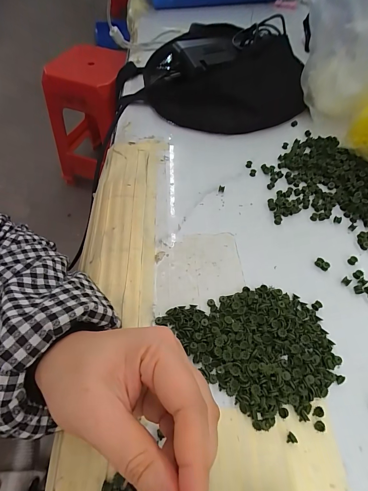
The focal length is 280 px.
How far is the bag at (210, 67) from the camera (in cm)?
41.5
